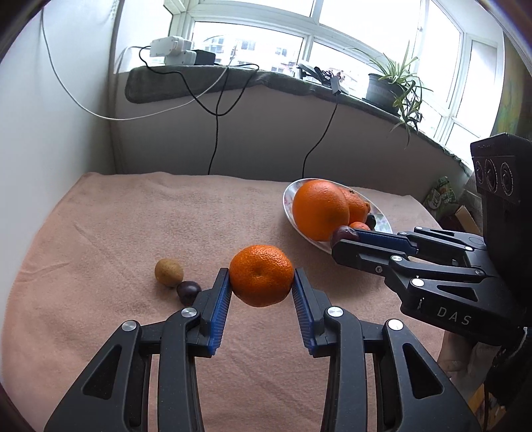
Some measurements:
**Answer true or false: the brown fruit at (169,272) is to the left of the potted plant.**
true

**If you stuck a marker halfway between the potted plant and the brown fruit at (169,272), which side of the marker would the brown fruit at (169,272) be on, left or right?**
left

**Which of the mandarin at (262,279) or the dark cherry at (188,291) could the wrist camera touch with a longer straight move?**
the dark cherry

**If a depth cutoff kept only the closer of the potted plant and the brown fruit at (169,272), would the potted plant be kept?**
no

